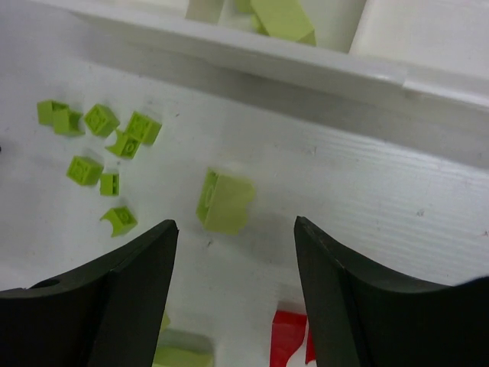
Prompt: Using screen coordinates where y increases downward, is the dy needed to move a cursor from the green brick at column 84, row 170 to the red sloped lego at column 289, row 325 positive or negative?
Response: positive

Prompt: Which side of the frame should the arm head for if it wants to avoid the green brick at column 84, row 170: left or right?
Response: right

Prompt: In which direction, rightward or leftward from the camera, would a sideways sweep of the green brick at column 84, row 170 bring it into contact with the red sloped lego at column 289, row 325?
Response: rightward

